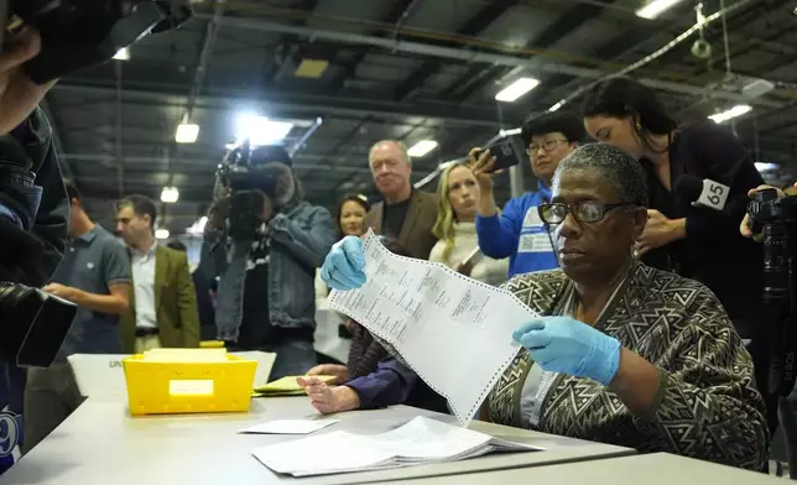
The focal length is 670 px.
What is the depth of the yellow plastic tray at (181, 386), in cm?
146.7
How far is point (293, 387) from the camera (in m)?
1.777
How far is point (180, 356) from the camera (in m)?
1.531
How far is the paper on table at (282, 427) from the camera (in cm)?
124.0
